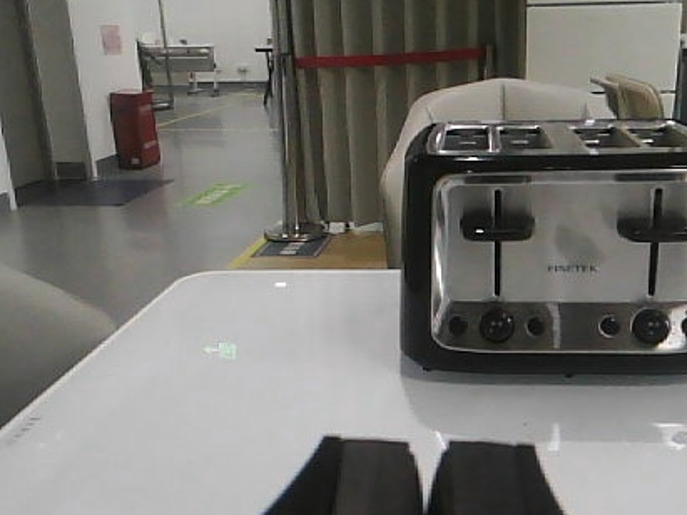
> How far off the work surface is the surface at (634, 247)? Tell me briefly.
It's 0.108 metres up.
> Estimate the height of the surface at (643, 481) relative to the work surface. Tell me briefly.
Its height is 0.000 metres.
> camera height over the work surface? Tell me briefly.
The camera is at 0.264 metres.
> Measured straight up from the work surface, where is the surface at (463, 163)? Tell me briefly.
Its height is 0.169 metres.
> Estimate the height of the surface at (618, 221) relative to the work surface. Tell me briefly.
Its height is 0.127 metres.
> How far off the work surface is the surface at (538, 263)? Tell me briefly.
It's 0.095 metres up.
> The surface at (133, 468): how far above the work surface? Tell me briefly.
It's 0.000 metres up.
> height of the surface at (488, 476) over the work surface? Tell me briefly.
It's 0.210 metres up.
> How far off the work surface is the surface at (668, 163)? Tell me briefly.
Its height is 0.168 metres.
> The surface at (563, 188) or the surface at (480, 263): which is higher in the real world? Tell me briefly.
The surface at (563, 188) is higher.
